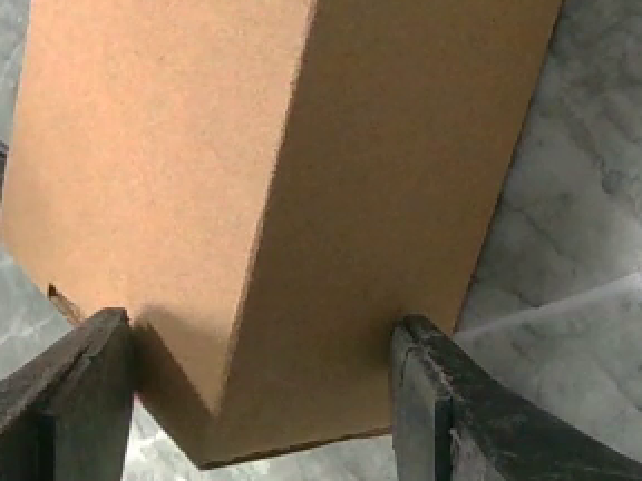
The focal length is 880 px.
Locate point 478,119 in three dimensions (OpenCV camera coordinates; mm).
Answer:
(25, -20, 141)

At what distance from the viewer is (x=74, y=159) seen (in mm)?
164

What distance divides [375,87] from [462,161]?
2.5 cm

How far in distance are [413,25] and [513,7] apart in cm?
2.1

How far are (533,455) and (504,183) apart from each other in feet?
0.260

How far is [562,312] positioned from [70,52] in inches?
4.02

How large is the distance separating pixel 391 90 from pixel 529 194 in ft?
0.122

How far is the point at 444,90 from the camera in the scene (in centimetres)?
13.3

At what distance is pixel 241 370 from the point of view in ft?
0.432

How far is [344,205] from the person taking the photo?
0.131 meters

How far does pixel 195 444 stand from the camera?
13.6cm

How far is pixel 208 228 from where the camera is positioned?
13.2cm

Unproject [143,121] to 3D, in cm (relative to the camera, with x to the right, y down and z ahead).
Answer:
(-3.0, -2.0, 14.5)

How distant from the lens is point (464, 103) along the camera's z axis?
0.451 feet

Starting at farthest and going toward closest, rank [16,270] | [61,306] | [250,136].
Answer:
[16,270] → [61,306] → [250,136]

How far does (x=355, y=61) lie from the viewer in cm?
12.1

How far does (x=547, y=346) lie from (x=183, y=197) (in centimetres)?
6.5

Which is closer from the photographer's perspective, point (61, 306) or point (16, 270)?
point (61, 306)

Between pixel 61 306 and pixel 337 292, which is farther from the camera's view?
pixel 61 306

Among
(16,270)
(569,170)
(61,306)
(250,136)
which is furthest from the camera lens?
(16,270)

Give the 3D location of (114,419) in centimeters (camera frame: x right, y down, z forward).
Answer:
(-3.1, 2.7, 13.2)

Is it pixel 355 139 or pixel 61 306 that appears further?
pixel 61 306

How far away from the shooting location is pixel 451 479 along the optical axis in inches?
3.94
